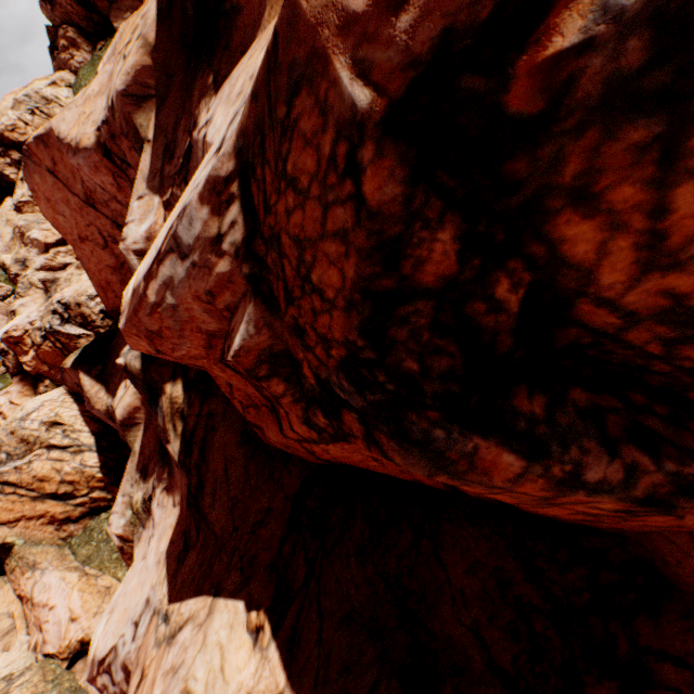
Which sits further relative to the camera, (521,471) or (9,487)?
(9,487)

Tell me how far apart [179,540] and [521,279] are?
14.7m

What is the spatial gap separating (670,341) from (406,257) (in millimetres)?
2763

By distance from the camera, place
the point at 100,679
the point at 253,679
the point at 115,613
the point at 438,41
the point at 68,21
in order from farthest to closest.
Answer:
the point at 68,21, the point at 115,613, the point at 100,679, the point at 253,679, the point at 438,41

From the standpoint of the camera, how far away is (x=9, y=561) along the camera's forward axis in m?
24.1

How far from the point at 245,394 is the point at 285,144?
7423mm

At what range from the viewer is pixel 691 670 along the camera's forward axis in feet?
17.1

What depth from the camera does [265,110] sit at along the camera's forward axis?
4230 millimetres

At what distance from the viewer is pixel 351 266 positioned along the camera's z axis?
3.68 meters

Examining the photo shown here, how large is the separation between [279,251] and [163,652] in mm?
11758

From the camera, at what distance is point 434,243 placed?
3381 millimetres

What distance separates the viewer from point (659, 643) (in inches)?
215

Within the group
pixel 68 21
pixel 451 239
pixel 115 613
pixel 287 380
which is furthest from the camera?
pixel 68 21

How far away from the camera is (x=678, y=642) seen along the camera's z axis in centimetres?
538

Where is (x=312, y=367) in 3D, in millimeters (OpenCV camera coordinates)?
(-526, 309, 5344)

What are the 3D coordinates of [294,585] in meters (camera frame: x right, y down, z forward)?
(-1.24, 5.62, 8.19)

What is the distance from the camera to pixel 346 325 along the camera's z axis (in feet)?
13.7

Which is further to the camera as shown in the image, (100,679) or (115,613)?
(115,613)

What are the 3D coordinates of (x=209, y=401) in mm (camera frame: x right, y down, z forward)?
(-5232, 2089, 13234)

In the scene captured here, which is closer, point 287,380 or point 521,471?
point 521,471

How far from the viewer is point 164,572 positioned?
503 inches

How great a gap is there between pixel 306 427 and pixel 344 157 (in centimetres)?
484

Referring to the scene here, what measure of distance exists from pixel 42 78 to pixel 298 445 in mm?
75692
